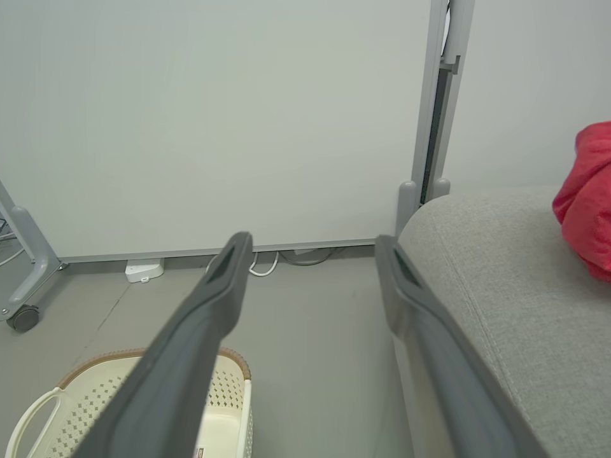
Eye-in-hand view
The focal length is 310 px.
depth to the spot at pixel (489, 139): 25.7 in.
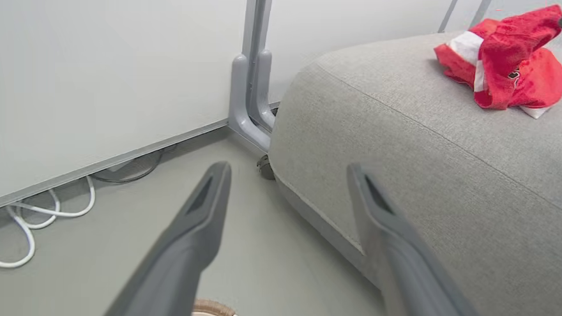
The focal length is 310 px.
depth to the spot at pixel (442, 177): 13.8 in.
